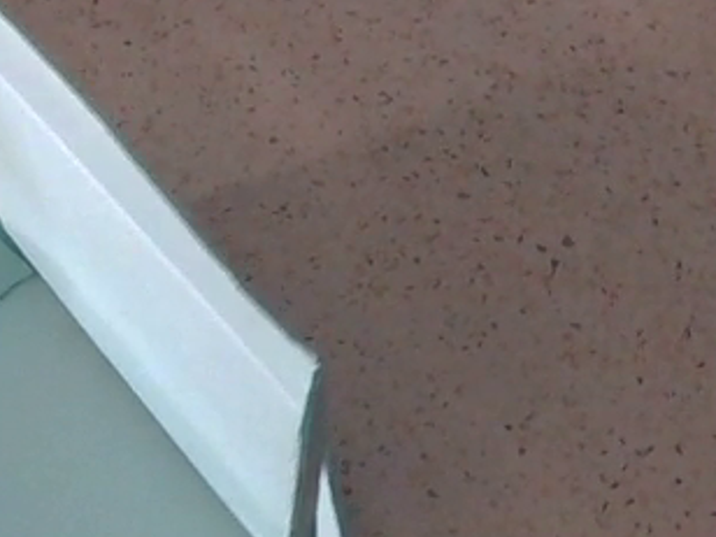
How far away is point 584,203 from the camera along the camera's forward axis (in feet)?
1.041

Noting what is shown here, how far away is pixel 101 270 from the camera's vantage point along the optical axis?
214 mm

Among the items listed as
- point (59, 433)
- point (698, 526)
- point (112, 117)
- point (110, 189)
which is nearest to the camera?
point (110, 189)

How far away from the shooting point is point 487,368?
29.9 cm

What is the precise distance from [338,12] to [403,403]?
15.3cm

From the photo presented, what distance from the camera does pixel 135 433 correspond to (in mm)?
297

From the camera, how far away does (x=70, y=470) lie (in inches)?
11.55

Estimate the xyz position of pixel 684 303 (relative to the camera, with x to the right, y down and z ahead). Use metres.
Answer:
(0.105, 0.012, 0.303)

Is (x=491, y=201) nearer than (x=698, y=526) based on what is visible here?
No

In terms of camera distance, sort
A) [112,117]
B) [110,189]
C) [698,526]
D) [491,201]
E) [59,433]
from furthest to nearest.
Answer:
[112,117]
[491,201]
[59,433]
[698,526]
[110,189]

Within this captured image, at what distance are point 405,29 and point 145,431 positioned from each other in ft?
0.576

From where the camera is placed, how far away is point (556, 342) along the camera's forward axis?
0.986 feet

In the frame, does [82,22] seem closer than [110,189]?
No

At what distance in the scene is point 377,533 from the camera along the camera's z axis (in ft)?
0.925

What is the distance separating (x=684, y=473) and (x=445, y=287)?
0.309ft

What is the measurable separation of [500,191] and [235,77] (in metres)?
0.108

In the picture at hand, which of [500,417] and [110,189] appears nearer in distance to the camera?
[110,189]

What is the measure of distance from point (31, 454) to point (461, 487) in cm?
14.3

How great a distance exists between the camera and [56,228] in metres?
0.224

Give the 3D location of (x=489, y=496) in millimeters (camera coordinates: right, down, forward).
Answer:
(41, 71, 285)

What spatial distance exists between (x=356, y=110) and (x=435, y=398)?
110 mm

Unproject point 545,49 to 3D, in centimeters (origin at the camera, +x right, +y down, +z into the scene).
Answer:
(6.7, -7.9, 34.0)

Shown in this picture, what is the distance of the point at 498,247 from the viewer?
1.030ft
